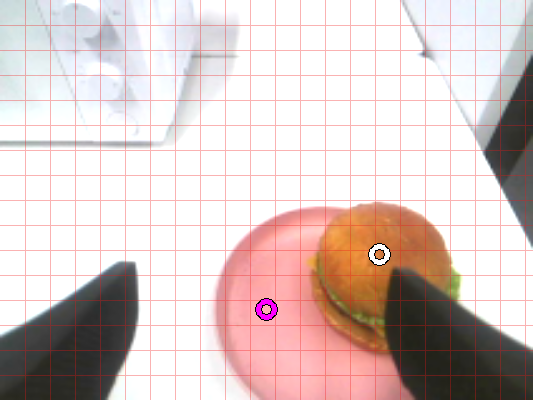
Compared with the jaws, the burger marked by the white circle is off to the right.
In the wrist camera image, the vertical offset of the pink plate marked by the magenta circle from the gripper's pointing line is 165 mm down.
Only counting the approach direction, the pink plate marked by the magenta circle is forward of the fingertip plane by 207 mm.
